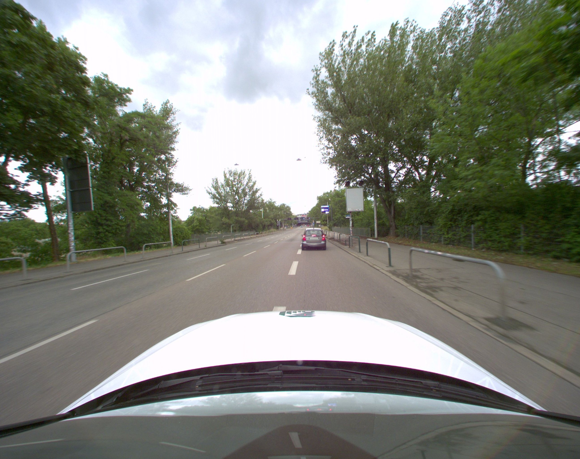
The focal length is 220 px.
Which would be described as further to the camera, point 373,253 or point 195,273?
point 373,253

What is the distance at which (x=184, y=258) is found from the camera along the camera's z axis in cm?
1343

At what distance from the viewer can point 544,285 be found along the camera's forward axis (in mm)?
4722

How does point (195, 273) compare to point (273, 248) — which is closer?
point (195, 273)

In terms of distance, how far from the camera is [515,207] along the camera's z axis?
8565mm

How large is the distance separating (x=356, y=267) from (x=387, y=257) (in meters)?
2.51

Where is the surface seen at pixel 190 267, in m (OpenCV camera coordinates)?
(-4.51, 1.66, 9.40)

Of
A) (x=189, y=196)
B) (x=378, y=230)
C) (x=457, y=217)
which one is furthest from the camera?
(x=189, y=196)

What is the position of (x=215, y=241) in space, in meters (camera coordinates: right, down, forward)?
(-11.44, 1.87, 31.53)

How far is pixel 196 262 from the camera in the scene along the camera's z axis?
35.8 ft

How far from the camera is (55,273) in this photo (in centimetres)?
917

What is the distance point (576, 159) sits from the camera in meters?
5.73

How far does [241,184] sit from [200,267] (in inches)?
1948

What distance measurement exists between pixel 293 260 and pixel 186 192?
82.9 ft

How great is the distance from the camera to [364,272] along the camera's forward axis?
7263mm

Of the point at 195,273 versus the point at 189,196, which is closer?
the point at 195,273

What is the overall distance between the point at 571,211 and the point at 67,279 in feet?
57.2

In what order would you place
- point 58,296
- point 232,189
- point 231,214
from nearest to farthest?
point 58,296 < point 232,189 < point 231,214

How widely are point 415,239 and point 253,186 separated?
44438 mm

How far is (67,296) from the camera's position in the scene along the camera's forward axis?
5622 millimetres

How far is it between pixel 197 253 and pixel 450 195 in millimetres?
16295

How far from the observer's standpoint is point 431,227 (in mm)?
16935

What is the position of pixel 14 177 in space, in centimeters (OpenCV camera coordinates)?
(-1223, -218, 949)
